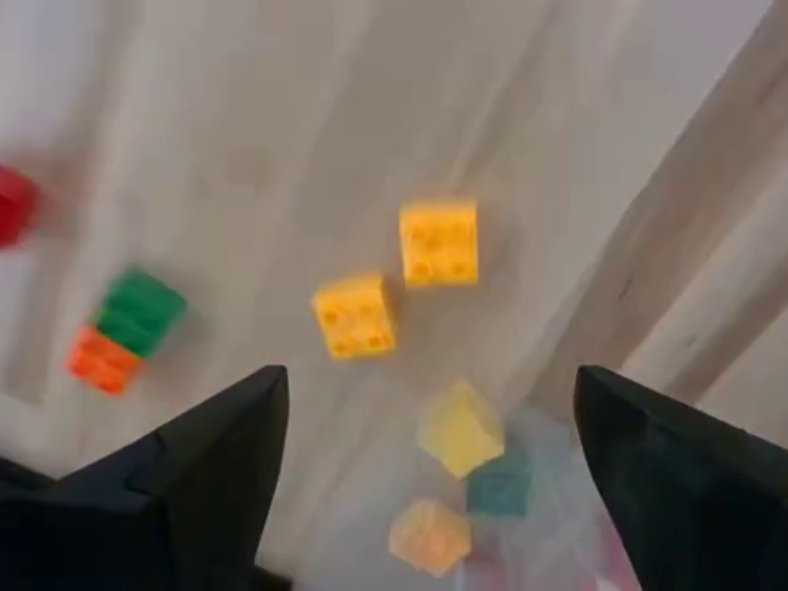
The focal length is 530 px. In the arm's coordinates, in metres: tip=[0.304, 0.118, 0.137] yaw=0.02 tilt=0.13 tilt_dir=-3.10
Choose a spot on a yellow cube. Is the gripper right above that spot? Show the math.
Yellow cube: at (439, 224)
Spot straight below the gripper: (452, 246)
Gap right in the image ≈ -0.006 m
Gap up in the image ≈ 0.009 m
Image right, in the arm's axes = (cos(yaw), sin(yaw)) = (cos(0.02), sin(0.02)) = (1.000, 0.020)
Image up, in the arm's axes = (-sin(yaw), cos(yaw)) = (-0.020, 1.000)
Move = gap right × image right + gap up × image up = -0.006 × (1.000, 0.020) + 0.009 × (-0.020, 1.000) = (-0.006, 0.009) m
Goal = tip + move = (0.304, 0.118) + (-0.006, 0.009) = (0.298, 0.127) m
Length of the move = √((-0.006)² + 0.009²) = 0.011 m
Lined up (within 0.02 m)? 0.011 < 0.02, so yes
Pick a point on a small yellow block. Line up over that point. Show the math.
Small yellow block: at (460, 421)
Spot straight below the gripper: (452, 246)
Gap right in the image ≈ 0.006 m
Gap up in the image ≈ -0.081 m
Image right, in the arm's axes = (cos(yaw), sin(yaw)) = (cos(0.02), sin(0.02)) = (1.000, 0.020)
Image up, in the arm's axes = (-sin(yaw), cos(yaw)) = (-0.020, 1.000)
Move = gap right × image right + gap up × image up = 0.006 × (1.000, 0.020) + (-0.081) × (-0.020, 1.000) = (0.008, -0.081) m
Goal = tip + move = (0.304, 0.118) + (0.008, -0.081) = (0.312, 0.037) m
Length of the move = √(0.008² + (-0.081)²) = 0.081 m
Lined up before the move (within 0.02 m)? 0.081 ≥ 0.02, so no
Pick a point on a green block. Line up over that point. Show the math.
Green block: at (143, 306)
Spot straight below the gripper: (452, 246)
Gap right in the image ≈ -0.146 m
Gap up in the image ≈ -0.034 m
Image right, in the arm's axes = (cos(yaw), sin(yaw)) = (cos(0.02), sin(0.02)) = (1.000, 0.020)
Image up, in the arm's axes = (-sin(yaw), cos(yaw)) = (-0.020, 1.000)
Move = gap right × image right + gap up × image up = -0.146 × (1.000, 0.020) + (-0.034) × (-0.020, 1.000) = (-0.145, -0.037) m
Goal = tip + move = (0.304, 0.118) + (-0.145, -0.037) = (0.159, 0.081) m
Length of the move = √((-0.145)² + (-0.037)²) = 0.150 m
Lined up before the move (within 0.02 m)? 0.150 ≥ 0.02, so no
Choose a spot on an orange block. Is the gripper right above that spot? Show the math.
Orange block: at (102, 363)
Spot straight below the gripper: (452, 246)
Gap right in the image ≈ -0.169 m
Gap up in the image ≈ -0.063 m
Image right, in the arm's axes = (cos(yaw), sin(yaw)) = (cos(0.02), sin(0.02)) = (1.000, 0.020)
Image up, in the arm's axes = (-sin(yaw), cos(yaw)) = (-0.020, 1.000)
Move = gap right × image right + gap up × image up = -0.169 × (1.000, 0.020) + (-0.063) × (-0.020, 1.000) = (-0.168, -0.066) m
Goal = tip + move = (0.304, 0.118) + (-0.168, -0.066) = (0.136, 0.052) m
Length of the move = √((-0.168)² + (-0.066)²) = 0.180 m
Lined up (within 0.02 m)? 0.180 ≥ 0.02, so no
